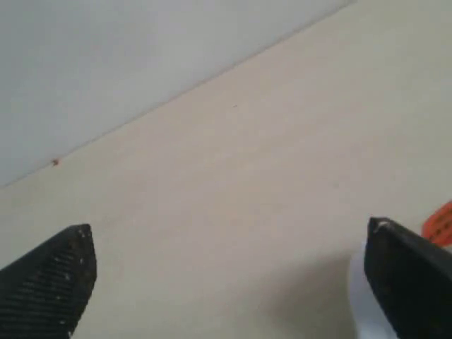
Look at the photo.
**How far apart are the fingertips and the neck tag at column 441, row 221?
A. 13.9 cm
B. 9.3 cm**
A

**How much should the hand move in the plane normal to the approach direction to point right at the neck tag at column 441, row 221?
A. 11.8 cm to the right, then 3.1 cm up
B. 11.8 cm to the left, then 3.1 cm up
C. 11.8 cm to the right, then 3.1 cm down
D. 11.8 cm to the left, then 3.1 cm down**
C

